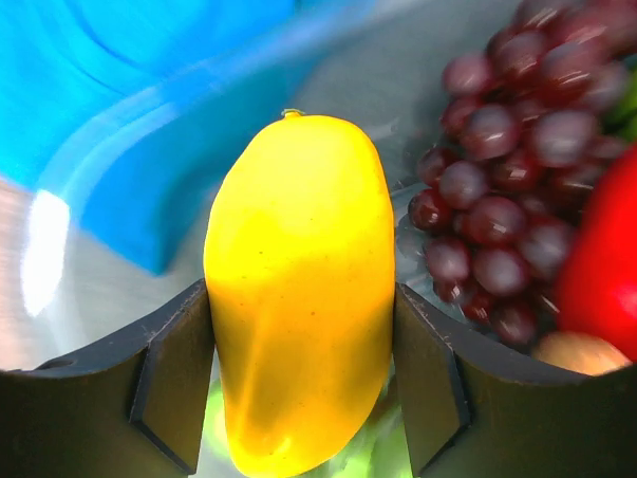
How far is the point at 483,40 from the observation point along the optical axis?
21.3 cm

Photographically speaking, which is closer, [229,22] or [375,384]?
[375,384]

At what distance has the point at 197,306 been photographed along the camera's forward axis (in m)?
0.110

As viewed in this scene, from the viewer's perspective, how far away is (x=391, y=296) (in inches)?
4.90

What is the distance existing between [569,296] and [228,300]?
11.6 cm

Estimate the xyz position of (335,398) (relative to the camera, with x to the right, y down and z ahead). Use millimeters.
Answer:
(5, 47, 121)

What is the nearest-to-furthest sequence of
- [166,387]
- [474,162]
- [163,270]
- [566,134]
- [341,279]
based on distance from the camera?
[166,387], [341,279], [566,134], [474,162], [163,270]

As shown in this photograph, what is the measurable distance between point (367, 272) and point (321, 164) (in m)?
0.033

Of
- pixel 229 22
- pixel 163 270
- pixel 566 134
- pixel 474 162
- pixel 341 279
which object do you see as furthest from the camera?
pixel 163 270

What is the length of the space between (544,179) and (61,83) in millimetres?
231

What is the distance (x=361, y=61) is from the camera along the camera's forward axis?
0.697 ft

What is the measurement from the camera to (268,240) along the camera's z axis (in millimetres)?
111

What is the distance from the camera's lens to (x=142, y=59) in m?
0.204

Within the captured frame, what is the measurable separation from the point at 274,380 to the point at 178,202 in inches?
5.22

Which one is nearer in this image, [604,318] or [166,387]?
[166,387]

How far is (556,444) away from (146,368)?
64 mm

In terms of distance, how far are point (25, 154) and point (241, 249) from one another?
0.171 metres

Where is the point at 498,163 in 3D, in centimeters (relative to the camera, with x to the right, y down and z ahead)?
(7.2, -3.0, 16.7)

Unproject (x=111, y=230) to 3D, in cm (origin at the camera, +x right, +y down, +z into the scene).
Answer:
(-11.0, -0.5, 21.8)

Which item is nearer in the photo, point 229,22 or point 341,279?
point 341,279

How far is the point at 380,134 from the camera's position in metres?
0.217

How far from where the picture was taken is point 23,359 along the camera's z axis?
238mm

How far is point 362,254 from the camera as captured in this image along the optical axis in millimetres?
116
